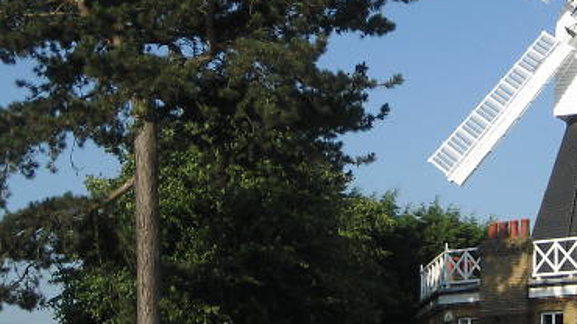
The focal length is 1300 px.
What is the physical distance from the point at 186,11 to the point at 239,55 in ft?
3.97

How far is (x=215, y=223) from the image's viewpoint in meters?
31.0

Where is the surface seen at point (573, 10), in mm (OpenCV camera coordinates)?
(7726, -4142, 34824)

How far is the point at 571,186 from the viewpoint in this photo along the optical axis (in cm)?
3448

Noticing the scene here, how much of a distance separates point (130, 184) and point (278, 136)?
3163 mm

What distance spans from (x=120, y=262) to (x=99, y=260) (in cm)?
92

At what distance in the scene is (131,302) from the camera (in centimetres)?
3074

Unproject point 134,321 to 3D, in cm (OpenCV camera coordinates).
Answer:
(-353, 369, 3025)

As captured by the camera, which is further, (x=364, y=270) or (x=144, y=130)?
(x=364, y=270)

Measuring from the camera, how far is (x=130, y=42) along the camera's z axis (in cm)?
2307

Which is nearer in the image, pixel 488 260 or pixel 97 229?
pixel 97 229

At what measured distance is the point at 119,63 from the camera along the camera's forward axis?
2264 cm

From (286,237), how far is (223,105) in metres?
6.91

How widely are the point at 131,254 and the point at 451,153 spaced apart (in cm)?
1197

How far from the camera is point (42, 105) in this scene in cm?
2441

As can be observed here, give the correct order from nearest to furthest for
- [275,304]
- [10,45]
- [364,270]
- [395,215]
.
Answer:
[10,45] → [275,304] → [364,270] → [395,215]

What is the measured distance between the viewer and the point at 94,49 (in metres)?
23.3

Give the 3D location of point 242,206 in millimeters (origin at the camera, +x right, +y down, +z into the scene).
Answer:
(-1064, 1036, 30353)

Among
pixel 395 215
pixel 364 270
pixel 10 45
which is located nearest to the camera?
pixel 10 45

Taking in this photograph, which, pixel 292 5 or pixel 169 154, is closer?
pixel 292 5

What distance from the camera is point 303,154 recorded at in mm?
25678

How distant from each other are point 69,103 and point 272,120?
376 centimetres

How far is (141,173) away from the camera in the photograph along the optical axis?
25162 mm
